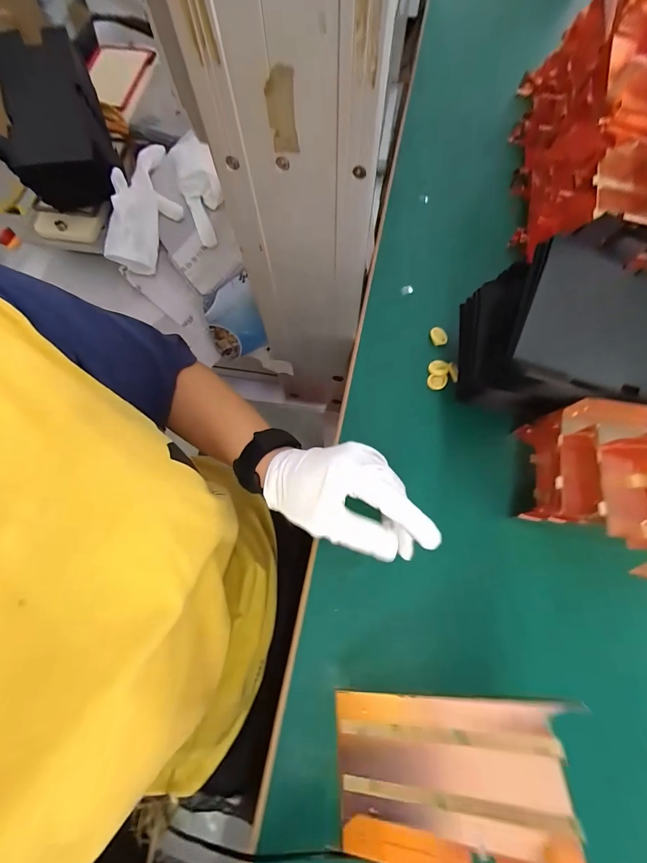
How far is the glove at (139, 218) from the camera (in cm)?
43.7
